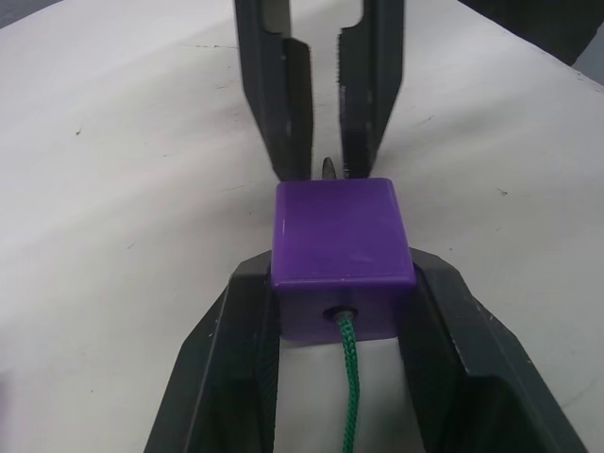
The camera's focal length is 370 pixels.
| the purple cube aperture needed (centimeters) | 3 |
